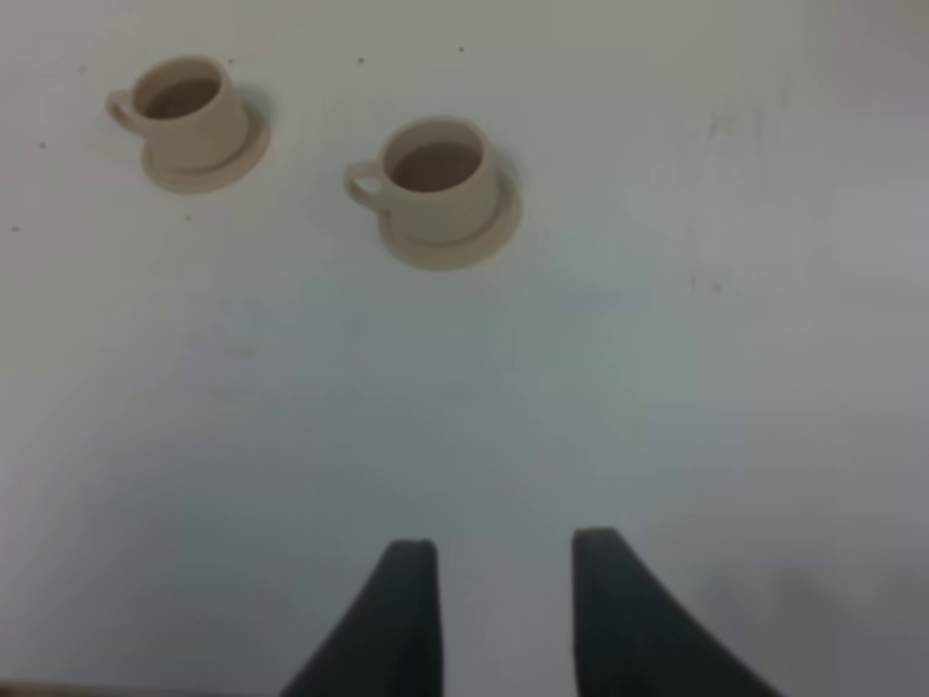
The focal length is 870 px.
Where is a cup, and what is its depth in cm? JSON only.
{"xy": [433, 177], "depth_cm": 39.3}
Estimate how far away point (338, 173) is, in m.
0.430
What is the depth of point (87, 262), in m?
0.423
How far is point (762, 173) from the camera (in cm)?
38.9
